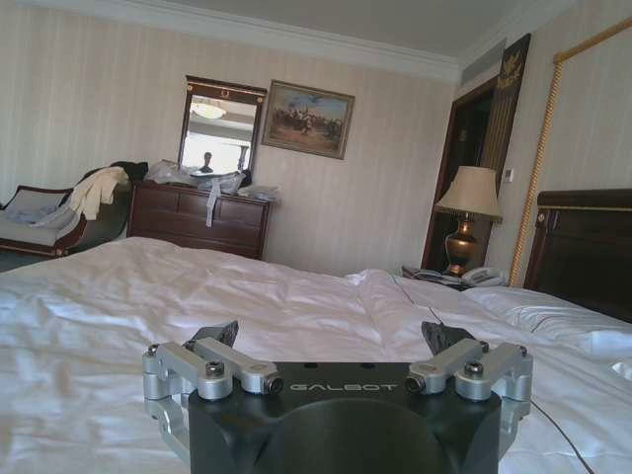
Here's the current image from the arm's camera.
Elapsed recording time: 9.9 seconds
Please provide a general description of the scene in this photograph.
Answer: The photograph shows a bedroom viewed from across a bed, with a robotic gripper in the foreground. Furniture and decorations stand along the far wall, including a wooden chest of drawers, a mirror and a framed painting. A bedside lamp and a dark headboard are visible on the right.
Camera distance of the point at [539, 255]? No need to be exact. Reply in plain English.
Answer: About 2.0 m from the camera.
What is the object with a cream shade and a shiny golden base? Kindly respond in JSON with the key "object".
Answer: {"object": "table lamp"}
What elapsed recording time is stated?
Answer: 9.9 seconds
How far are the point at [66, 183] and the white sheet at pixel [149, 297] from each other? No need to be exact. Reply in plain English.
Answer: Straight line: 3.4 m.
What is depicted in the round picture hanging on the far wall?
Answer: The picture is rectangular rather than round, and it appears to depict a group of figures in a landscape beneath a cloudy sky.
